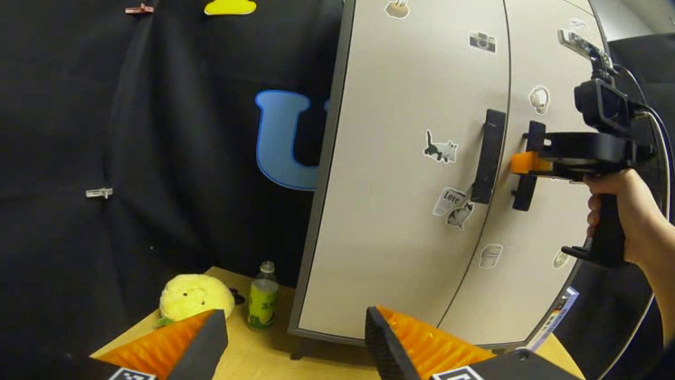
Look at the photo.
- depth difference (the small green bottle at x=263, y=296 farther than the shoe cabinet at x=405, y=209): 16.3 centimetres.
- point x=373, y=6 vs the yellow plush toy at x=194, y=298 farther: The yellow plush toy at x=194, y=298.
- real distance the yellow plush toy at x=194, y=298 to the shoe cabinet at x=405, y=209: 49.6 centimetres.
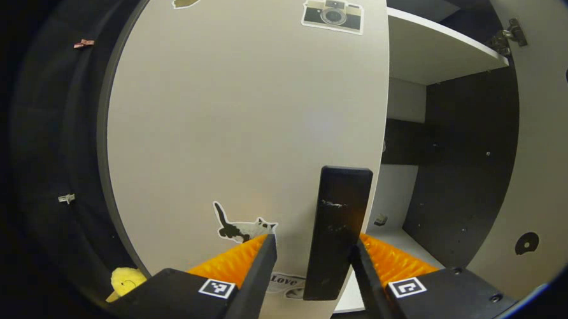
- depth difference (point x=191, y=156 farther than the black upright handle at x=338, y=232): 3.3 centimetres.
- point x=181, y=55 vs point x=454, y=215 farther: Point x=454, y=215.
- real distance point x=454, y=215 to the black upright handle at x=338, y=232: 34.0 centimetres.
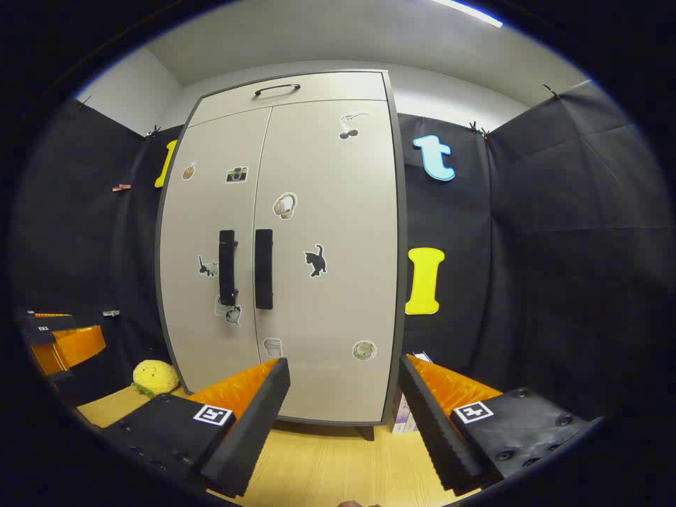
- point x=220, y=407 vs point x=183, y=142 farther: Point x=183, y=142.
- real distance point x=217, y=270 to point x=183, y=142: 39.0 centimetres.
